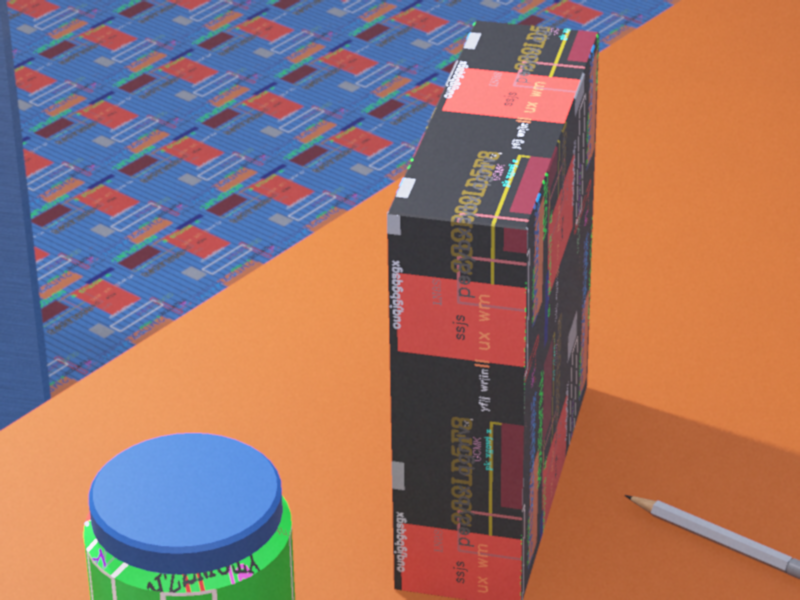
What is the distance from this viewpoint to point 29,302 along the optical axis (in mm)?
1946

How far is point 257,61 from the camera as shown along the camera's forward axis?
3.422 m

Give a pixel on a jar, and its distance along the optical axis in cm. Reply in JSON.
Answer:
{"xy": [189, 523], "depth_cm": 103.8}

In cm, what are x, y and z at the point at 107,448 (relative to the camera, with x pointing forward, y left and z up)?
(127.9, 14.9, -7.6)

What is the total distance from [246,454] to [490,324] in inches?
4.69

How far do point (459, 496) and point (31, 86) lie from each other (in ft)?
7.611

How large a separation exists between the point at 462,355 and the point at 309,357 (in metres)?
0.256

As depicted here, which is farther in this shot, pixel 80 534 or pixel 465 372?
pixel 80 534

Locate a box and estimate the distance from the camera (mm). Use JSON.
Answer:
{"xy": [491, 309], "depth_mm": 1082}

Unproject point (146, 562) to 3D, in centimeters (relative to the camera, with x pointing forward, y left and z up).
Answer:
(103.1, 10.4, -10.8)

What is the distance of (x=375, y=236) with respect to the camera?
1443 millimetres

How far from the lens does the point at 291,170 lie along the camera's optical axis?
3.180m

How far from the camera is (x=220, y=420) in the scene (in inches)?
51.07

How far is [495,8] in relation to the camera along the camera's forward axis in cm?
354.3

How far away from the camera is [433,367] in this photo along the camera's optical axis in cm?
110.6

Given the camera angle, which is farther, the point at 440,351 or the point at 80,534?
the point at 80,534

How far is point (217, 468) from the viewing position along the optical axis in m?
1.069

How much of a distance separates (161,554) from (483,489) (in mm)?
176
